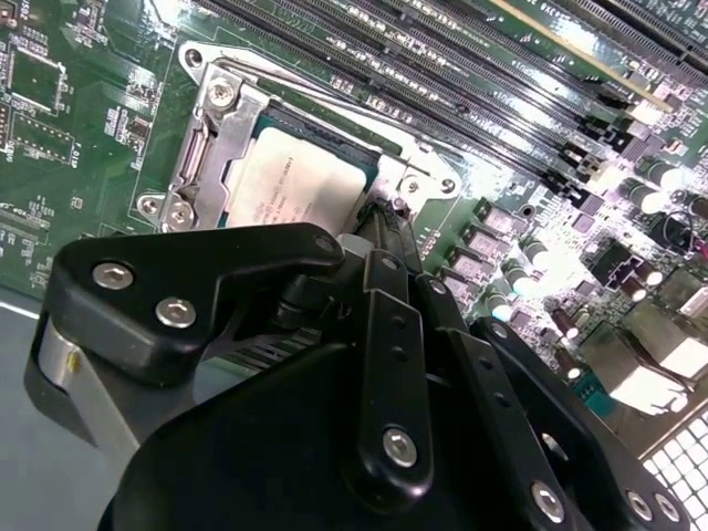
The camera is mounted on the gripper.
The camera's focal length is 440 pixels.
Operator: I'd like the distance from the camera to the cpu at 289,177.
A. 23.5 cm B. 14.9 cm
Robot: B.
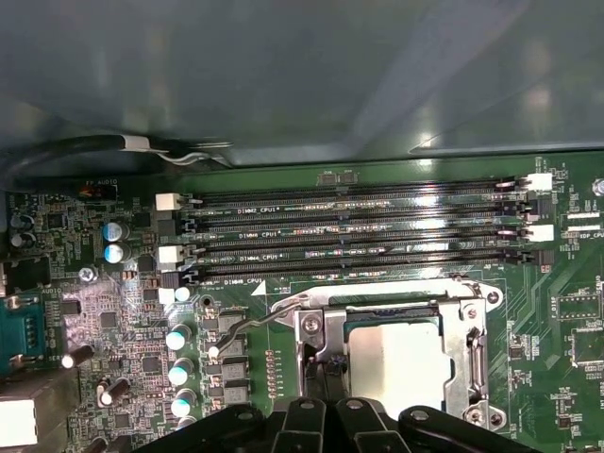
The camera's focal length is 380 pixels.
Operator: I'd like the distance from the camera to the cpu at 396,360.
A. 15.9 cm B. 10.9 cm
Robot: A.
